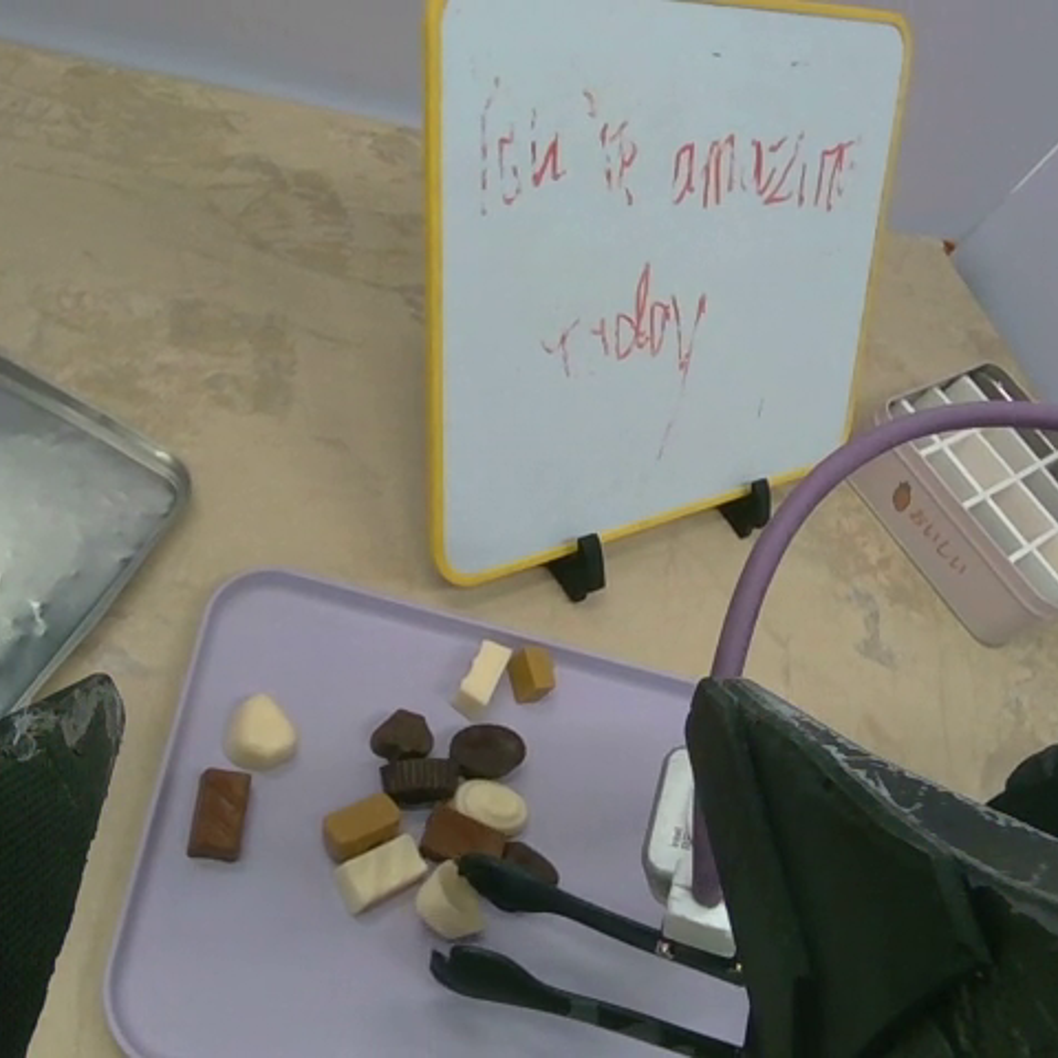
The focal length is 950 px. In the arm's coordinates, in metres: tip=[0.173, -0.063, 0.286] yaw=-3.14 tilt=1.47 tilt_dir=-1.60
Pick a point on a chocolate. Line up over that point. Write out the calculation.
Chocolate: at (490, 748)
Where the gripper would land: (196, 1007)
Error right in the picture ≈ 0.113 m
Error up in the picture ≈ 0.116 m
Picture right, in the arm's axes = (cos(yaw), sin(yaw)) = (cos(-3.14), sin(-3.14)) = (-1.000, -0.002)
Picture up, in the arm's axes = (-sin(yaw), cos(yaw)) = (0.002, -1.000)
Move = error right × picture right + error up × picture up = 0.113 × (-1.000, -0.002) + 0.116 × (0.002, -1.000) = (-0.113, -0.116) m
Target = tip + move = (0.173, -0.063) + (-0.113, -0.116) = (0.060, -0.179) m
Distance to move = √((-0.113)² + (-0.116)²) = 0.162 m
Lined up before the move (within 0.02 m)? 0.162 ≥ 0.02, so no
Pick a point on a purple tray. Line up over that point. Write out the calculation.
Purple tray: at (256, 975)
Where the gripper would land: (196, 1007)
Error right in the picture ≈ 0.021 m
Error up in the picture ≈ 0.013 m
Picture right, in the arm's axes = (cos(yaw), sin(yaw)) = (cos(-3.14), sin(-3.14)) = (-1.000, -0.002)
Picture up, in the arm's axes = (-sin(yaw), cos(yaw)) = (0.002, -1.000)
Move = error right × picture right + error up × picture up = 0.021 × (-1.000, -0.002) + 0.013 × (0.002, -1.000) = (-0.021, -0.013) m
Target = tip + move = (0.173, -0.063) + (-0.021, -0.013) = (0.152, -0.076) m
Distance to move = √((-0.021)² + (-0.013)²) = 0.025 m
Lined up before the move (within 0.02 m)? 0.025 ≥ 0.02, so no
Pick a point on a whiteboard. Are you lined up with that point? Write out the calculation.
Whiteboard: at (664, 133)
Where the gripper would land: (196, 1007)
Error right in the picture ≈ 0.137 m
Error up in the picture ≈ 0.368 m
Picture right, in the arm's axes = (cos(yaw), sin(yaw)) = (cos(-3.14), sin(-3.14)) = (-1.000, -0.002)
Picture up, in the arm's axes = (-sin(yaw), cos(yaw)) = (0.002, -1.000)
Move = error right × picture right + error up × picture up = 0.137 × (-1.000, -0.002) + 0.368 × (0.002, -1.000) = (-0.136, -0.368) m
Target = tip + move = (0.173, -0.063) + (-0.136, -0.368) = (0.037, -0.431) m
Distance to move = √((-0.136)² + (-0.368)²) = 0.392 m
Lined up (within 0.02 m)? 0.392 ≥ 0.02, so no
